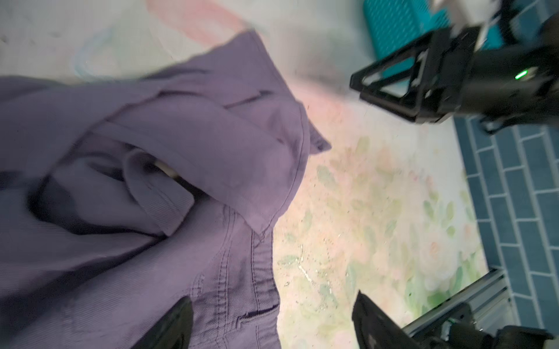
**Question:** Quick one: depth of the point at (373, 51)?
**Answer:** roughly 17.9 in

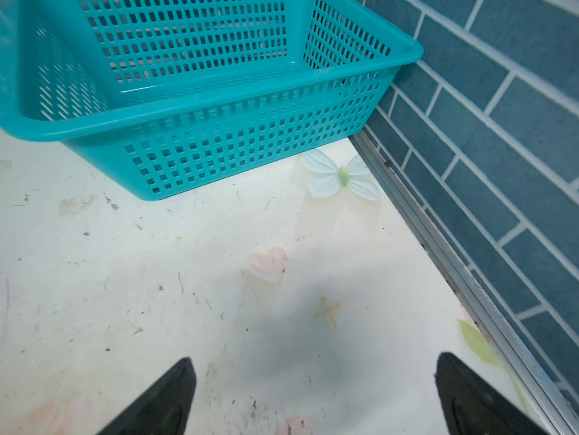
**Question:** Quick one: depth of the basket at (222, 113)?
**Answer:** roughly 7.9 in

